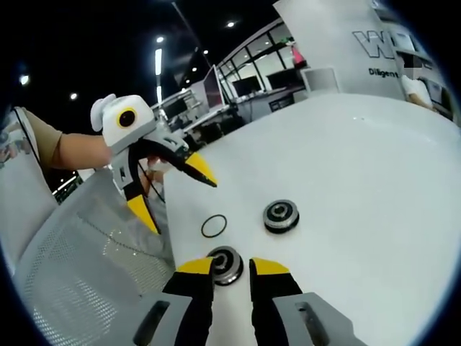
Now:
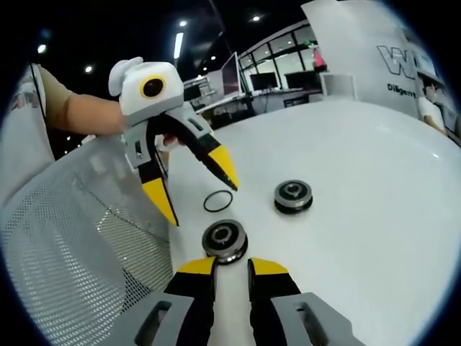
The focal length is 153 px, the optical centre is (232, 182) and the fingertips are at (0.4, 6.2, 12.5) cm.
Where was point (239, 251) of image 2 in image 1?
[236, 273]
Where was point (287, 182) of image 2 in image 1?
[274, 203]
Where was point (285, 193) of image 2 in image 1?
[272, 215]
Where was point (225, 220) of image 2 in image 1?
[221, 247]
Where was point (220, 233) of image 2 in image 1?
[217, 260]
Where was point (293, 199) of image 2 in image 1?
[280, 220]
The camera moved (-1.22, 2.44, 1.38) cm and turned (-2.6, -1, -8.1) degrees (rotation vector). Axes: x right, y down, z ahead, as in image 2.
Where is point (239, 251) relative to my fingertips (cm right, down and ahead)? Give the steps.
Same point in image 1: (236, 273)
Lens distortion: too large to triangulate
Depth ≈ 12.1 cm
Right of the camera ≈ 0.6 cm
Down from the camera ≈ 5.9 cm
Offset = (right, down, depth) - fingertips = (0.6, 5.9, 12.1) - (0.4, 6.2, 12.5) = (0.2, -0.3, -0.4) cm
If I closed now, would that point be between the fingertips? yes
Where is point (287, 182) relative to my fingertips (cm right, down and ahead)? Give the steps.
Same point in image 1: (274, 203)
Lens distortion: small
With the camera's turn undone = (274, 203) rotated by (2.6, 1, 8.1) degrees = (274, 202)
Parallax in y = 202 - 182 = 20 px
Pixels from centre = 202 - 182 = 20 px
Depth = (focal length × move down - pixels from centre × move ahead) / parallax = (153 × 2.44 - 20 × 1.38) / 20 = (373.32 - 27.6) / 20 = 345.72 / 20 = 17.3 cm
Right of the camera ≈ 6.5 cm
Down from the camera ≈ 0.0 cm
Offset = (right, down, depth) - fingertips = (6.5, 0.0, 17.3) - (0.4, 6.2, 12.5) = (6.1, -6.2, 4.8) cm
If I closed now, would that point be between the fingertips? no
